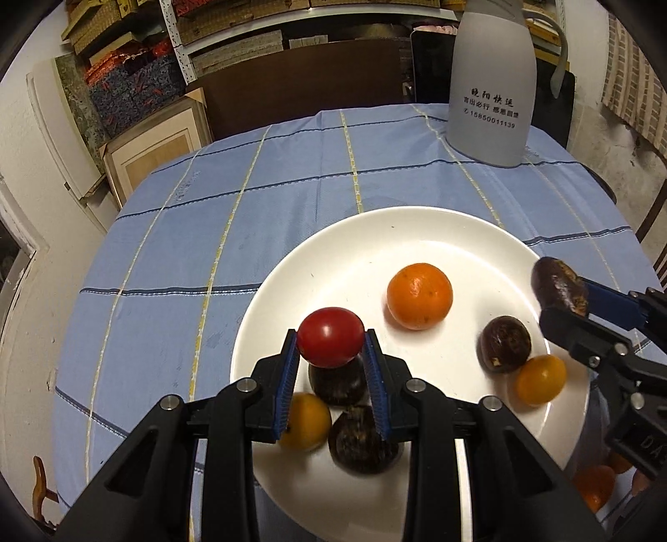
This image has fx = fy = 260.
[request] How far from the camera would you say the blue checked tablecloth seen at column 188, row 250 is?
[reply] 275 millimeters or so.
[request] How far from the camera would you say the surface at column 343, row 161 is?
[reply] 340 millimeters or so.
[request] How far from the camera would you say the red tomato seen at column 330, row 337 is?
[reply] 104 millimeters or so.
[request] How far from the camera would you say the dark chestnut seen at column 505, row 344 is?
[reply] 135 millimeters or so.
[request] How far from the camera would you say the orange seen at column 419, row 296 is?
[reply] 153 millimeters or so.
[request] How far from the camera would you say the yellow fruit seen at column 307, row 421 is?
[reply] 118 millimeters or so.
